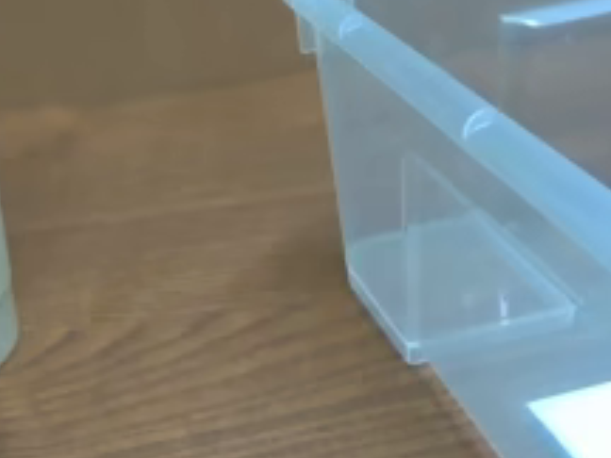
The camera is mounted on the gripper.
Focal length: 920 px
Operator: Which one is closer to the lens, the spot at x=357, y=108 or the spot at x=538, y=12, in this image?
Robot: the spot at x=357, y=108
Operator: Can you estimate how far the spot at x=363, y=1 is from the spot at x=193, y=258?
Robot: 144 millimetres
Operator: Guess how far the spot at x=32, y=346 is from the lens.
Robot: 384 millimetres
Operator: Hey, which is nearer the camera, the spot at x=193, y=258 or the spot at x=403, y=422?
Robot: the spot at x=403, y=422
